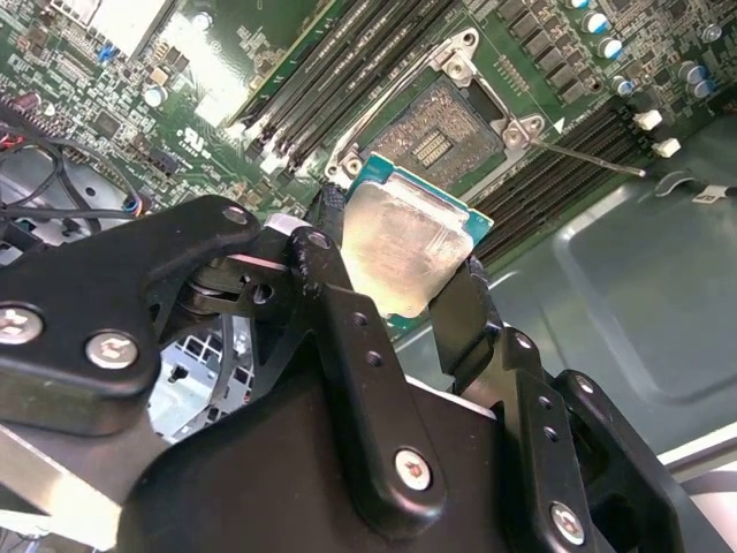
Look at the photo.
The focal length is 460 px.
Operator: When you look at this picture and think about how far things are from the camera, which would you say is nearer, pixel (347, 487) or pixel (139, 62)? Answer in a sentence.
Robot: Pixel (347, 487) is the nearer one.
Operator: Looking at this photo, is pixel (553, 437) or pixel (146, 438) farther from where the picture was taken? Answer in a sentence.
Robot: Pixel (553, 437) is deeper.
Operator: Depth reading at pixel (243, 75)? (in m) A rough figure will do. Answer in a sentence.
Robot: It's roughly 0.22 m from the lens.
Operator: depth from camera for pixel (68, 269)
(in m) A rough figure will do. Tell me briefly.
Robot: 0.07 m or so.
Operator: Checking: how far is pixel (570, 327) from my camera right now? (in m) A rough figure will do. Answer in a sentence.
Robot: The camera is 0.22 m from pixel (570, 327).
